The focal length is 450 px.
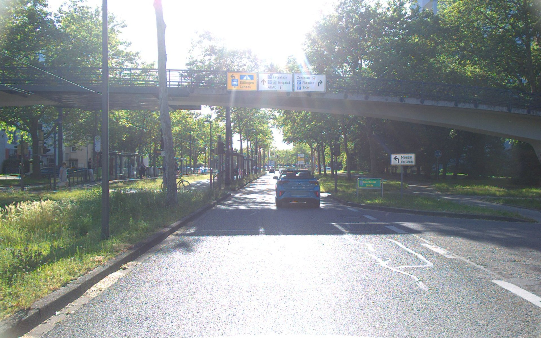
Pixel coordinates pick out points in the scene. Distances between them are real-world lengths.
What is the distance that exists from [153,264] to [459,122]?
25426mm

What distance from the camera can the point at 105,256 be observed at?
6.90 meters

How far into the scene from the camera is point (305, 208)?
57.8ft

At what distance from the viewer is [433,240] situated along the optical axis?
955 centimetres

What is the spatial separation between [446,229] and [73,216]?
9.17m

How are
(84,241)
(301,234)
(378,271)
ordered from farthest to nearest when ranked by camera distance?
(301,234) > (84,241) > (378,271)

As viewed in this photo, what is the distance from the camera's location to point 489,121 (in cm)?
2856

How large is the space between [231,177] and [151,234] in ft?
96.5

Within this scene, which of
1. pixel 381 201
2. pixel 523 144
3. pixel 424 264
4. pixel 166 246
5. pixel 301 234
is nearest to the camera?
pixel 424 264

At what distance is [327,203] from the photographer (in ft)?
65.8

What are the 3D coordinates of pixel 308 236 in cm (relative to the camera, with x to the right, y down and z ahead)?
(75, 147, 1001)

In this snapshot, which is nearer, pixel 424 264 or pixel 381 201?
pixel 424 264

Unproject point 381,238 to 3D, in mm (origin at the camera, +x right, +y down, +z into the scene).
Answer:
(2287, 1476, 9749)

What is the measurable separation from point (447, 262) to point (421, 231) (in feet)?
11.8

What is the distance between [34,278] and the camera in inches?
212

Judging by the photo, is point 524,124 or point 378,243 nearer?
point 378,243

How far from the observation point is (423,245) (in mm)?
8884

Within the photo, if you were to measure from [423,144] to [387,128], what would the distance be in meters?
4.75

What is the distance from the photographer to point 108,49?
8.75m

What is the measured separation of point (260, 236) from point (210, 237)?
42.8 inches

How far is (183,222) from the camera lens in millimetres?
11805

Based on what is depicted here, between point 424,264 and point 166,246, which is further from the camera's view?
point 166,246

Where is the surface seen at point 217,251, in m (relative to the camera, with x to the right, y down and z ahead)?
(-1.05, 1.48, 8.29)
